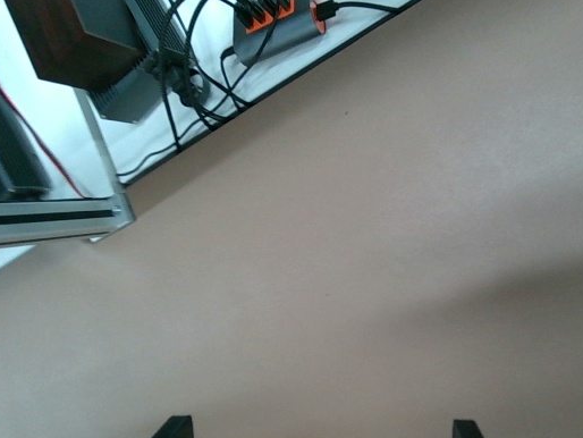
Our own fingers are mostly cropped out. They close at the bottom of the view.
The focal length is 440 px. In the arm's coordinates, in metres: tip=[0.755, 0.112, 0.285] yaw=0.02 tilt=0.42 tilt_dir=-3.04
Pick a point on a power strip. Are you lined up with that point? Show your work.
Power strip: at (268, 22)
Spot straight below the gripper: (462, 286)
Gap right in the image ≈ -0.200 m
Gap up in the image ≈ 0.267 m
Image right, in the arm's axes = (cos(yaw), sin(yaw)) = (cos(0.02), sin(0.02)) = (1.000, 0.020)
Image up, in the arm's axes = (-sin(yaw), cos(yaw)) = (-0.020, 1.000)
Move = gap right · image right + gap up · image up = -0.200 · (1.000, 0.020) + 0.267 · (-0.020, 1.000) = (-0.205, 0.263) m
Target = tip + move = (0.755, 0.112) + (-0.205, 0.263) = (0.550, 0.375) m
Length of the move = √((-0.205)² + 0.263²) = 0.333 m
Lined up (within 0.02 m)? 0.333 ≥ 0.02, so no
